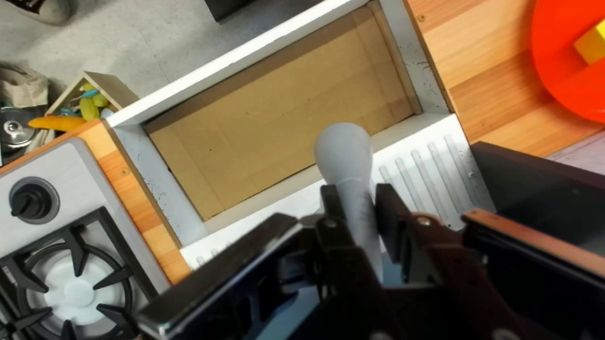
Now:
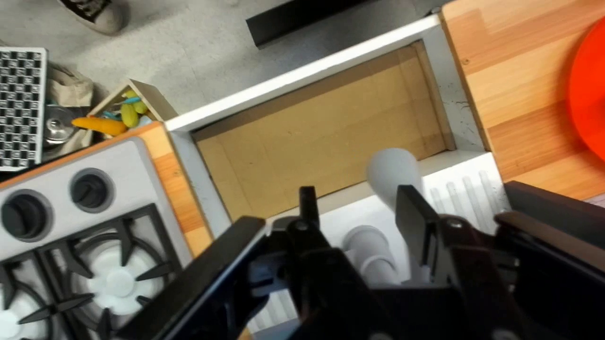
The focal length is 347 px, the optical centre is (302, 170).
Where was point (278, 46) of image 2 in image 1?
[239, 19]
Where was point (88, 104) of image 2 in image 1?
[44, 102]
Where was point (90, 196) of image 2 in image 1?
[32, 207]
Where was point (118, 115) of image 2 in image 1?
[77, 111]
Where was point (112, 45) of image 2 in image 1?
[62, 35]
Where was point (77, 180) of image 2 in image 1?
[15, 191]
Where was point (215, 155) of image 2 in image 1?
[171, 146]
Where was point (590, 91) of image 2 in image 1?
[554, 38]
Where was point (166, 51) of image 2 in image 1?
[121, 37]
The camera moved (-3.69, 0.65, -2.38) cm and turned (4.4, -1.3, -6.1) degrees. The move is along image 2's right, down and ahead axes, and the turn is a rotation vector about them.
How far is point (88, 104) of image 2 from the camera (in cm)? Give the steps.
Match in image 1: (44, 102)
Lens distortion: small
Without the rotation = (44, 102) rotated by (-4.4, 1.3, 6.1) degrees = (67, 104)
Shift in x = 67 - 88 = -21 px
Pixels from centre = 67 - 302 = -235 px
Depth = (focal length * move right - pixels from centre * move ahead) / shift = (347 * (-3.69) - (-235) * (-2.38)) / (-21) = (-1280.43 - 559.3) / (-21) = -1839.73 / (-21) = 87.6 cm
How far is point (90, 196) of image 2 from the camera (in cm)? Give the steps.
Match in image 1: (32, 207)
Lens distortion: small
Without the rotation = (32, 207) rotated by (-4.4, 1.3, 6.1) degrees = (39, 205)
Shift in x = 39 - 90 = -51 px
Pixels from centre = 39 - 302 = -263 px
Depth = (focal length * move right - pixels from centre * move ahead) / shift = (347 * (-3.69) - (-263) * (-2.38)) / (-51) = (-1280.43 - 625.94) / (-51) = -1906.37 / (-51) = 37.4 cm
